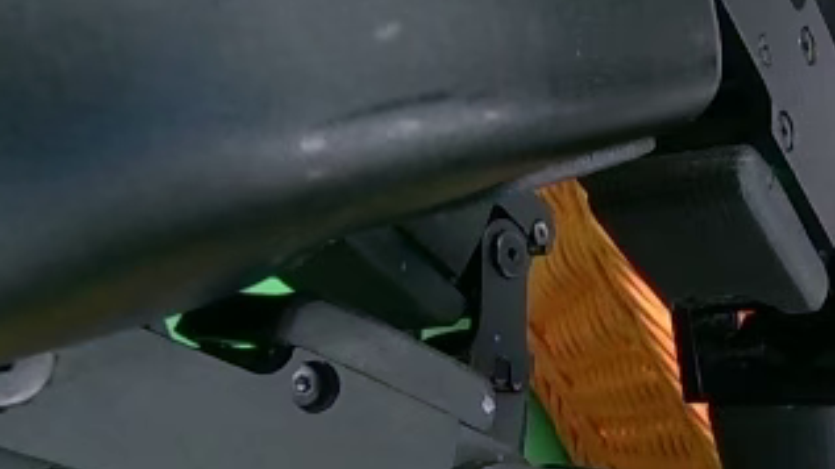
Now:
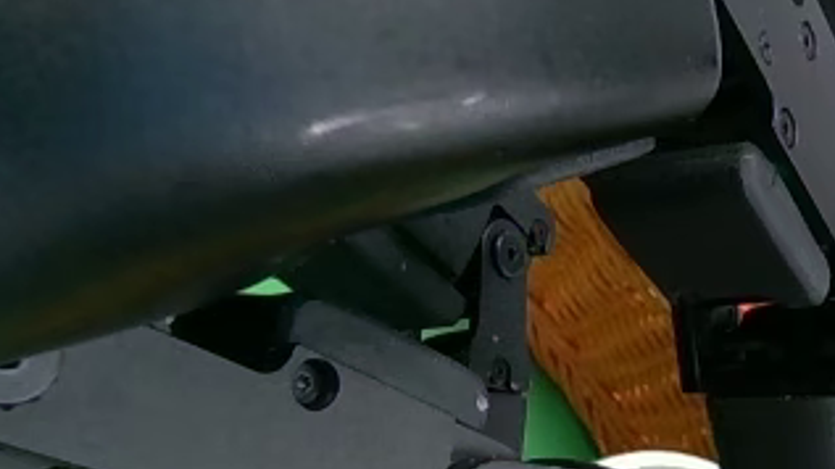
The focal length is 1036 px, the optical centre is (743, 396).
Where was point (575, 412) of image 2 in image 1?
[562, 444]
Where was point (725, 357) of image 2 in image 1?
moved
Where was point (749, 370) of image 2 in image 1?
moved
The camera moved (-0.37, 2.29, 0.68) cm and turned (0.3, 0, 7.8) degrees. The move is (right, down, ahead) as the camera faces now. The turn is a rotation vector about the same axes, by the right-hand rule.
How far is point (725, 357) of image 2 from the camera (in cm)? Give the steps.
In image 1: it moved, so can't triangulate
Depth by eye ≈ 15.6 cm
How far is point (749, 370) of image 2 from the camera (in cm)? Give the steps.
In image 1: it moved, so can't triangulate
Depth by eye ≈ 15.4 cm
